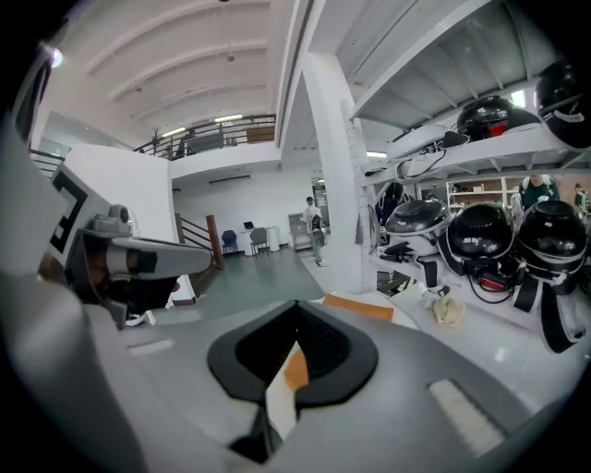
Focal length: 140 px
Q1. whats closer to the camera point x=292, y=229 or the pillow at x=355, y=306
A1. pillow at x=355, y=306

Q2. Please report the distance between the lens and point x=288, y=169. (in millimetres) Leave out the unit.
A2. 4101

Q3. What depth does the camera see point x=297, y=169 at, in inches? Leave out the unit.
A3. 164.7

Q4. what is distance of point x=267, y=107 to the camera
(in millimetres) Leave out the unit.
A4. 3889

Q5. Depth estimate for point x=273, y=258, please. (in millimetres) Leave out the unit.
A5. 3418

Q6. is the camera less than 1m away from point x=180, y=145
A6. No.

